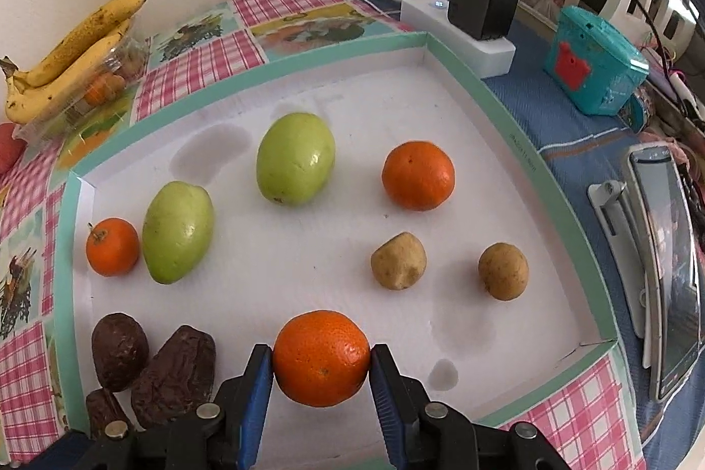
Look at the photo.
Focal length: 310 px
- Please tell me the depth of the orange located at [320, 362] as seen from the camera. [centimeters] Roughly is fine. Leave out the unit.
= 11
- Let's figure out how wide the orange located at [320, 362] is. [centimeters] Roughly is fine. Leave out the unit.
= 4
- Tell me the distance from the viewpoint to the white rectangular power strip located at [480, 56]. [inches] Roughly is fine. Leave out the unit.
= 7
